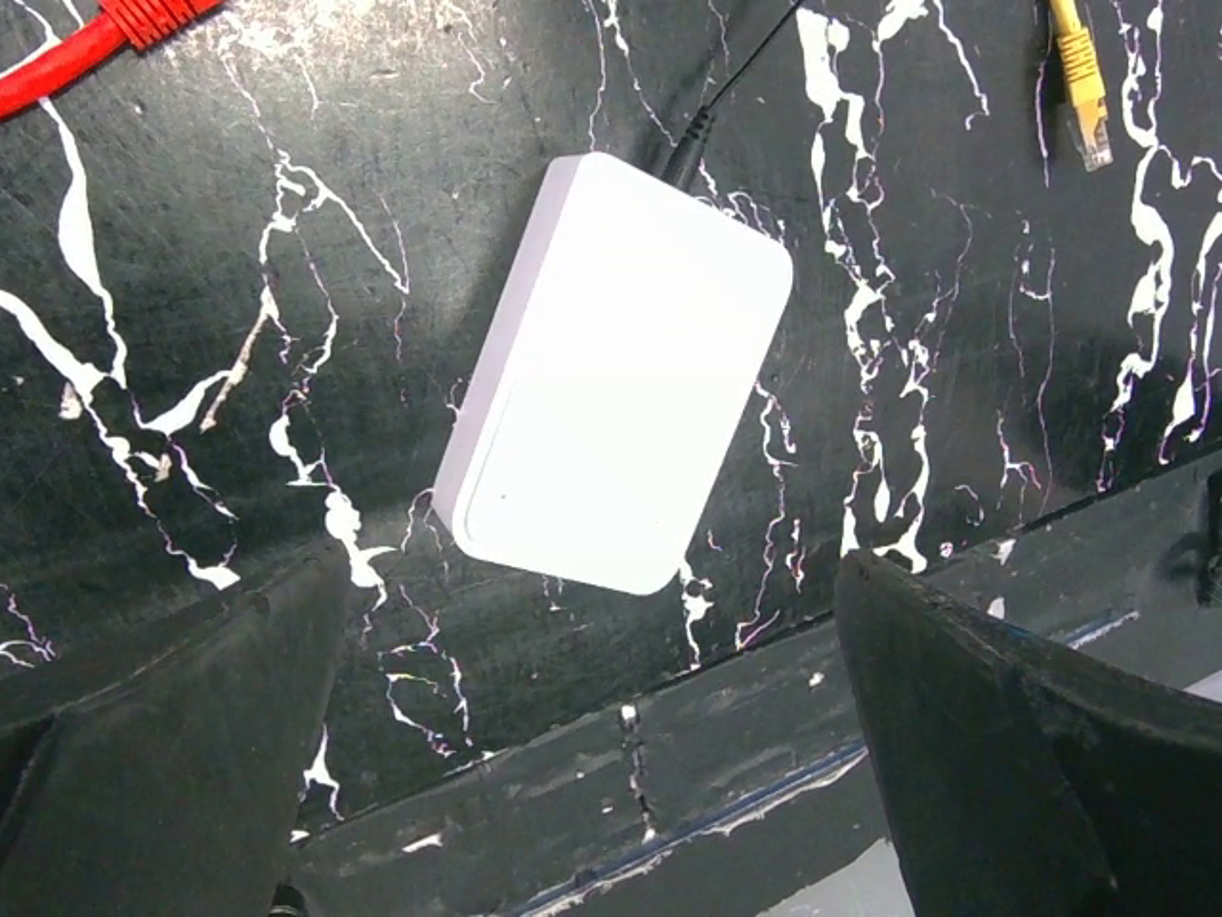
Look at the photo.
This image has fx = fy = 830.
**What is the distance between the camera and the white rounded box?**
21.0 cm

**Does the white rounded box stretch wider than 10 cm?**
no

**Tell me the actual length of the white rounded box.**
10.3 cm

